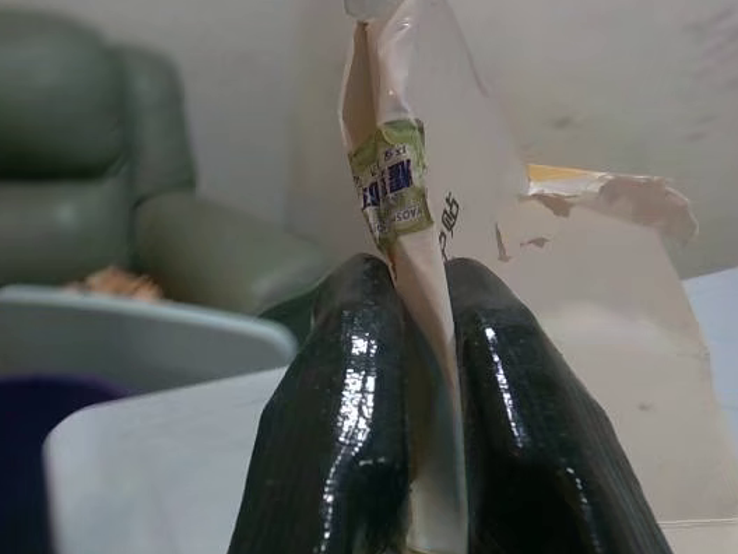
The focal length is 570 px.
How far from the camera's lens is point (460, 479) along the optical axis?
2.84 inches

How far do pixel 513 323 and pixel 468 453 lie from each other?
0.016 metres

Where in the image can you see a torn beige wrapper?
(436, 211)

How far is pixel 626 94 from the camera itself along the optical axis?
803 millimetres

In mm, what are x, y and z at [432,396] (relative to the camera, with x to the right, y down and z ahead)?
(8, 15, 74)

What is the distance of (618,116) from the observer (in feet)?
2.669

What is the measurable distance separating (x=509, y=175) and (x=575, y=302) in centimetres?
3.9

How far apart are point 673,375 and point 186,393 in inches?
8.90

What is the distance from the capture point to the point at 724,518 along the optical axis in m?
0.130

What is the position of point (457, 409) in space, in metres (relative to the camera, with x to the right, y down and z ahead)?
(0.011, 0.016, 0.072)

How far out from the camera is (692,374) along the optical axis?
0.158 meters

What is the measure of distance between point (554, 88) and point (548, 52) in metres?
0.058

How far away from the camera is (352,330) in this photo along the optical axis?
0.067m

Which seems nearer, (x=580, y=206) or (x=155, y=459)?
(x=580, y=206)

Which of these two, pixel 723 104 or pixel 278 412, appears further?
pixel 723 104

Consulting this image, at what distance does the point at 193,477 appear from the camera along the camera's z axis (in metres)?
0.243

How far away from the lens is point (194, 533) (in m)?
0.219
